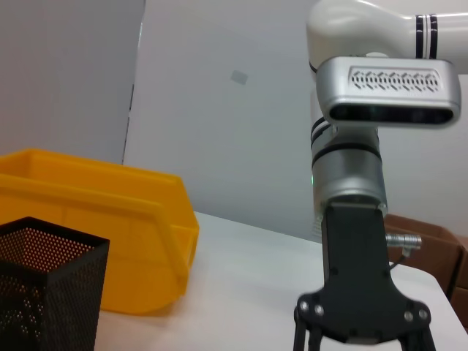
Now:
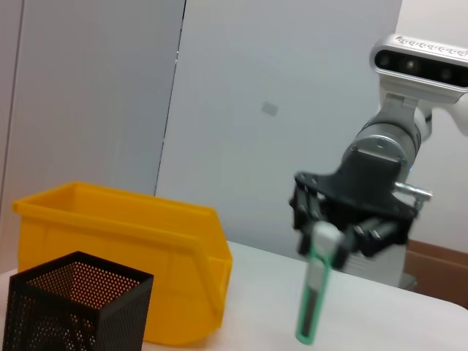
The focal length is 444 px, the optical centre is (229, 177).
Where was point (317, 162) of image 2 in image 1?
[287, 132]
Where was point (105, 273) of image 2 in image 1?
[58, 239]
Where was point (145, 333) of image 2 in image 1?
[104, 301]
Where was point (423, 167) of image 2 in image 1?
[394, 141]
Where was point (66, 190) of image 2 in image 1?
[22, 157]
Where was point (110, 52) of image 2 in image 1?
[68, 13]
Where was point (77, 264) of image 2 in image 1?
[29, 230]
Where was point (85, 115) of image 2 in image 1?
[43, 80]
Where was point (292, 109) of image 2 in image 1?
[262, 77]
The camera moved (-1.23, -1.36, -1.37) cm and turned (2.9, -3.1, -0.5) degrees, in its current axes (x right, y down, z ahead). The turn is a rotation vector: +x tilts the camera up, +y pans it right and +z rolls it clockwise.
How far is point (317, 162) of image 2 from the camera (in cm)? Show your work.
Match in image 1: (287, 132)
Lens distortion: small
Without the rotation = (287, 132) rotated by (-2.9, 3.1, 0.5) degrees = (312, 155)
Disparity in y = 155 − 162 = -7 px, too small to triangulate
Depth by eye ≈ 88.7 cm
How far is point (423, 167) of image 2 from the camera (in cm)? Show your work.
Match in image 1: (394, 141)
Lens distortion: small
Without the rotation = (394, 141) rotated by (-2.9, 3.1, 0.5) degrees = (422, 165)
Disparity in y = 165 − 167 = -2 px, too small to triangulate
Depth by eye ≈ 271.2 cm
